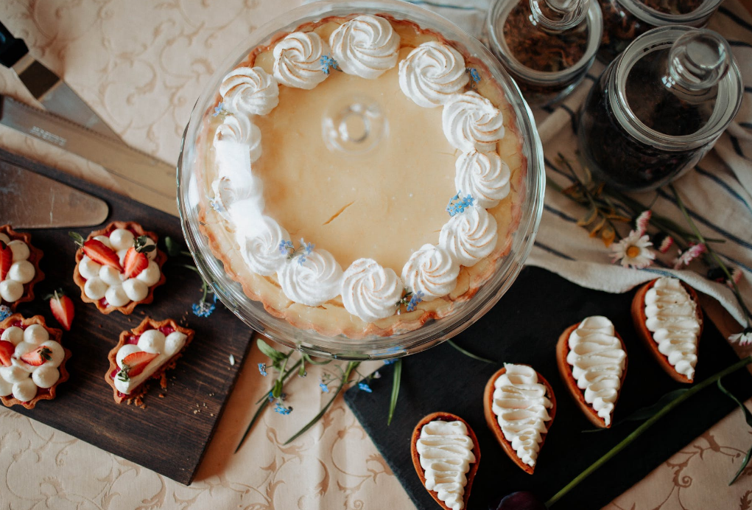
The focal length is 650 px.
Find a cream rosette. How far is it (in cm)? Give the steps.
Pixel: (365, 46)
Endpoints: (329, 45), (398, 47)
Size in the image = sqrt((398 - 329)^2 + (47 - 45)^2) = 69 px
Actual size: about 5.3 cm
Depth = focal length * actual size / size in the image = 650 * 5.3 / 69 = 49.9 cm
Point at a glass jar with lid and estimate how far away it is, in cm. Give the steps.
Pixel: (658, 107)
Endpoints: (594, 175), (725, 40)
Size in the image = sqrt((725 - 594)^2 + (175 - 40)^2) = 188 px
Actual size: about 15.4 cm
Depth = focal length * actual size / size in the image = 650 * 15.4 / 188 = 53.2 cm
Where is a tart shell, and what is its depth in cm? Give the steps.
Pixel: (498, 427)
Endpoints: (501, 368), (529, 474)
Size in the image = sqrt((529 - 501)^2 + (474 - 368)^2) = 110 px
Actual size: about 9.5 cm
Depth = focal length * actual size / size in the image = 650 * 9.5 / 110 = 56.1 cm
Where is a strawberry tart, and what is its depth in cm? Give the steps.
Pixel: (118, 267)
Endpoints: (81, 298), (156, 235)
Size in the image = sqrt((156 - 81)^2 + (298 - 235)^2) = 98 px
Actual size: about 8.7 cm
Depth = focal length * actual size / size in the image = 650 * 8.7 / 98 = 57.7 cm
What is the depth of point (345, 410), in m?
0.603
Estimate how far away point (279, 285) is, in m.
0.496
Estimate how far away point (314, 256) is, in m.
0.484
